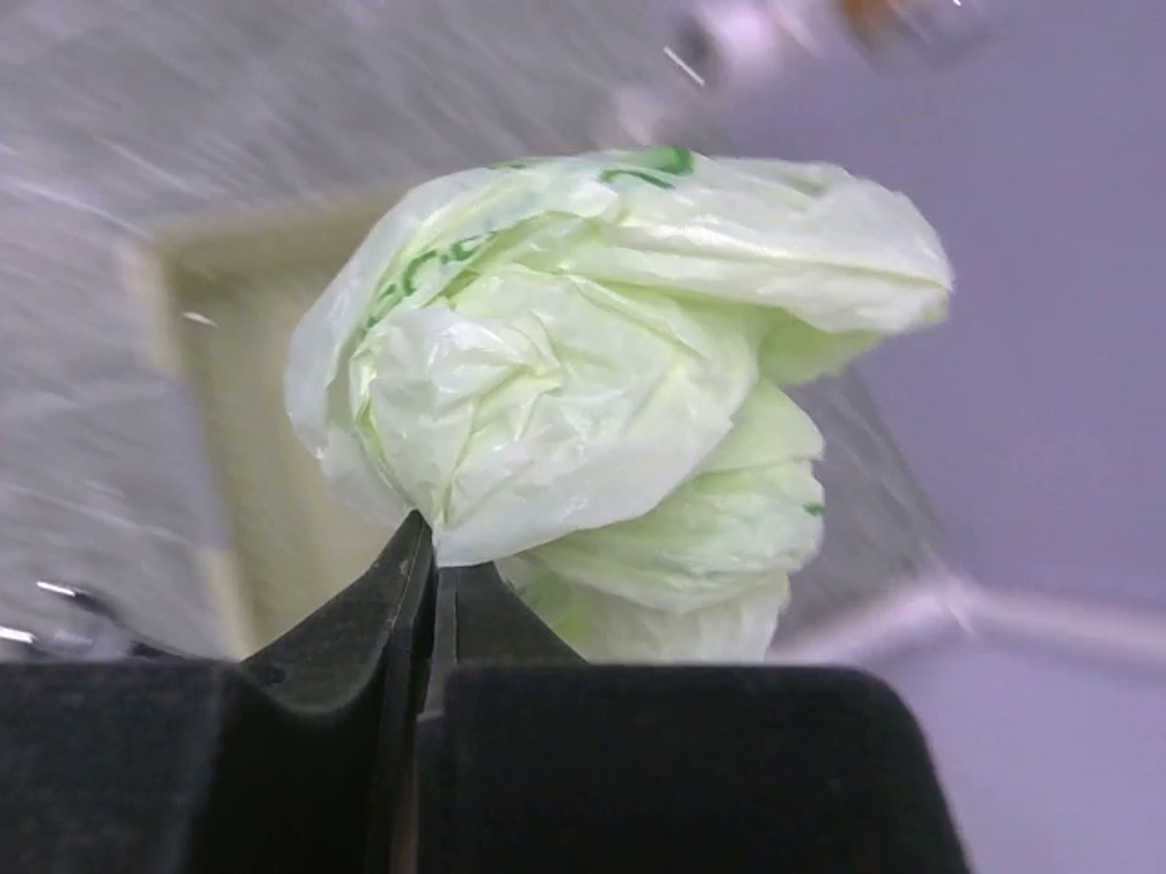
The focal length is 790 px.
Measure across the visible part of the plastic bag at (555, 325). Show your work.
Real span: about 8.7 cm
Edges: (373, 228), (809, 460)
Apparent span = sqrt((809 - 373)^2 + (460 - 228)^2) = 494 px
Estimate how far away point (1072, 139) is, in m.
0.38
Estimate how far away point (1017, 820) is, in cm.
44.1
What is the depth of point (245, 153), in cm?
43.7
